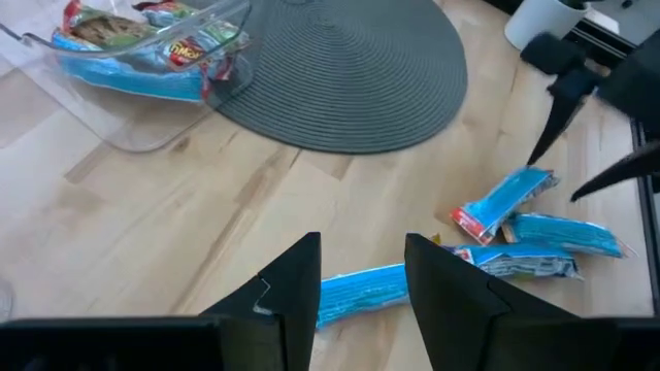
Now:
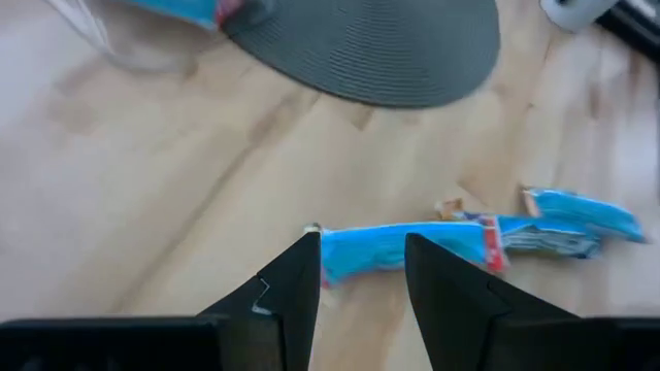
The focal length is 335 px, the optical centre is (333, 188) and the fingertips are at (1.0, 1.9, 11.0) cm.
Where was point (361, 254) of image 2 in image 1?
[346, 299]
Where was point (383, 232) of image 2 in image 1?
[365, 276]
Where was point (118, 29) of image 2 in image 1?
[117, 117]
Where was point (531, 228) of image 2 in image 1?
[504, 256]
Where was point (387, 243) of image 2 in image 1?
[369, 287]
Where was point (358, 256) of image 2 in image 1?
[344, 301]
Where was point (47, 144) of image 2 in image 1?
[60, 229]
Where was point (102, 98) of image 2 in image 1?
[107, 181]
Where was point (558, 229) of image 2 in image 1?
[530, 254]
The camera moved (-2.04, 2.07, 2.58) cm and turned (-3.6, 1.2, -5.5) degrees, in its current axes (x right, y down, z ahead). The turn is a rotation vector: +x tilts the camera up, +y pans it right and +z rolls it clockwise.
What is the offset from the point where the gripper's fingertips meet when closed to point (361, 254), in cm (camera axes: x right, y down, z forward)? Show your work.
Match in image 1: (346, 299)
Lens distortion: small
With the camera's turn undone = (346, 299) rotated by (3.6, -1.2, 5.5) degrees = (329, 276)
Shift in x = 329 - 361 = -32 px
Pixels from centre = 329 - 333 = -4 px
Depth = (focal length · move right - pixels from centre · move ahead) / shift = (335 · (-2.04) - (-4) · 2.58) / (-32) = (-683.4 - (-10.32)) / (-32) = -673.08 / (-32) = 21.0 cm
Right of the camera = (x - centre x) · depth / focal length = (361 - 333) · 21.0 / 335 = 1.8 cm
Down from the camera = (y - centre y) · depth / focal length = (254 - 188) · 21.0 / 335 = 4.1 cm
Offset = (right, down, depth) - fingertips = (1.8, 4.1, 21.0) - (1.0, 1.9, 11.0) = (0.8, 2.2, 10.0) cm
Would closing now pinch that exact spot? no
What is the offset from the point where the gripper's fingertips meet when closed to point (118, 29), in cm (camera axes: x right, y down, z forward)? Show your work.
Match in image 1: (117, 117)
Lens distortion: small
With the camera's turn undone = (117, 117) rotated by (3.6, -1.2, 5.5) degrees = (112, 72)
Shift in y = 72 - 29 = 43 px
Pixels from centre = 72 - 188 = -116 px
Depth = (focal length · move down - pixels from centre · move ahead) / shift = (335 · 2.07 - (-116) · 2.58) / 43 = (693.45 - (-299.28)) / 43 = 992.73 / 43 = 23.1 cm
Right of the camera ≈ -15.0 cm
Down from the camera ≈ -11.1 cm
Offset = (right, down, depth) - fingertips = (-15.0, -11.1, 23.1) - (1.0, 1.9, 11.0) = (-16.0, -13.0, 12.1) cm
Would closing now pinch that exact spot? no
